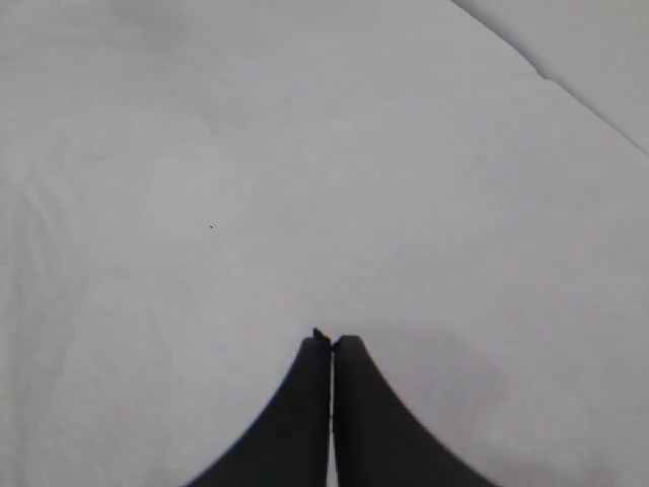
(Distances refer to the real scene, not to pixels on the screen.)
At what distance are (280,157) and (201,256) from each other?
0.09 meters

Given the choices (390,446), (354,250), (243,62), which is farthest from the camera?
(243,62)

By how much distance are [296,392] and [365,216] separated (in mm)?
212

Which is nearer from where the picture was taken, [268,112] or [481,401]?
[481,401]

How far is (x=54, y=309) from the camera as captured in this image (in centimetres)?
24.0

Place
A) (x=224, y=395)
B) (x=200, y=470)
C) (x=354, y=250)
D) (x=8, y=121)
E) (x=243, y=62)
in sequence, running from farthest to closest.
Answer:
1. (x=243, y=62)
2. (x=8, y=121)
3. (x=354, y=250)
4. (x=224, y=395)
5. (x=200, y=470)

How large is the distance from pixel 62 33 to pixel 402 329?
14.68 inches

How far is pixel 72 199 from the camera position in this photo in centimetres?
29.0

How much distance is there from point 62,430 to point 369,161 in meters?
0.23

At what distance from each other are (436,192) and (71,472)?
23.8 cm

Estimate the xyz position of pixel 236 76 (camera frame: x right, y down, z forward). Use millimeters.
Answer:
(-73, -115, 393)

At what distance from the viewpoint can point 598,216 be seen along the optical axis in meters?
0.31

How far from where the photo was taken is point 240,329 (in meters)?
0.24

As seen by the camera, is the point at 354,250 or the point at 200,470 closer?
the point at 200,470

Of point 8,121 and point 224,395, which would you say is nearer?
point 224,395

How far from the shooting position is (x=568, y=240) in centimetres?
29.7

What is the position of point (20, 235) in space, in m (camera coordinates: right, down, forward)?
(-0.165, 0.007, 0.269)

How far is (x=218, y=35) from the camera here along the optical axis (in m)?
0.43

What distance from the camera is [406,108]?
38.0 cm

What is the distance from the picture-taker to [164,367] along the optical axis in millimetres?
224

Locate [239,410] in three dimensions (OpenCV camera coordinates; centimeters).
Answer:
(-3.8, 8.0, 21.3)

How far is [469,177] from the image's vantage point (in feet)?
1.08

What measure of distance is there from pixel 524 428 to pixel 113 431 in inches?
6.80
